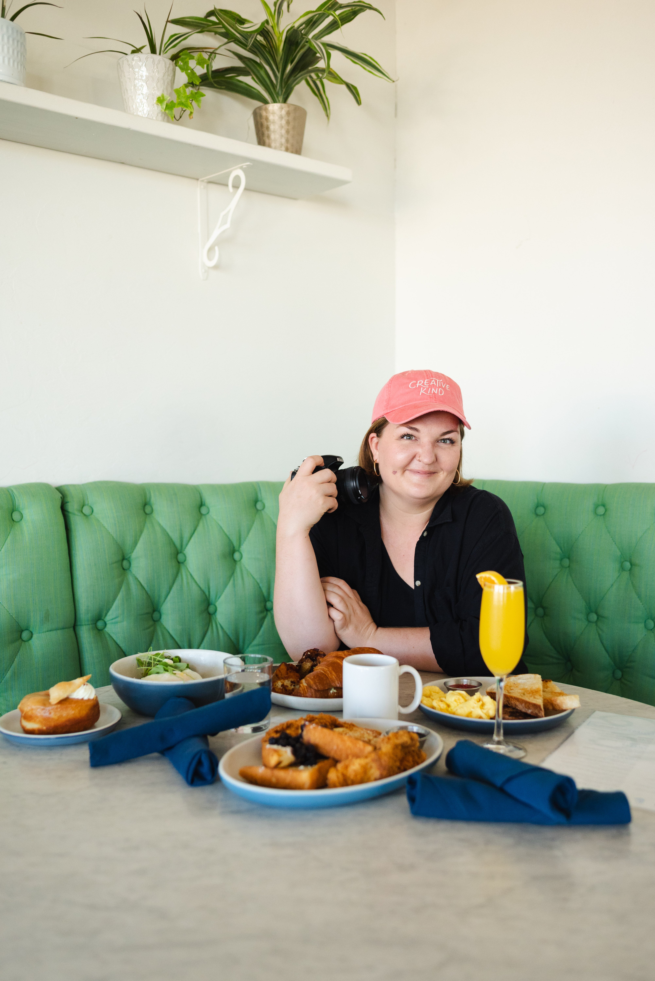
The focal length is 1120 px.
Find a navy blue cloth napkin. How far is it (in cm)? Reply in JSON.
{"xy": [509, 793], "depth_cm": 136.5}
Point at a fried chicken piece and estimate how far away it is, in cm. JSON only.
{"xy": [379, 761], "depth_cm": 141.7}
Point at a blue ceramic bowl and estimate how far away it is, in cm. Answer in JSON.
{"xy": [170, 690], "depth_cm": 170.5}
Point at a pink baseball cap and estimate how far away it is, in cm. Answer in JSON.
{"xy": [418, 396], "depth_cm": 233.9}
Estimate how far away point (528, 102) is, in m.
3.02
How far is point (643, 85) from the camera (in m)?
2.69
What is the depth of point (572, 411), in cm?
293.3
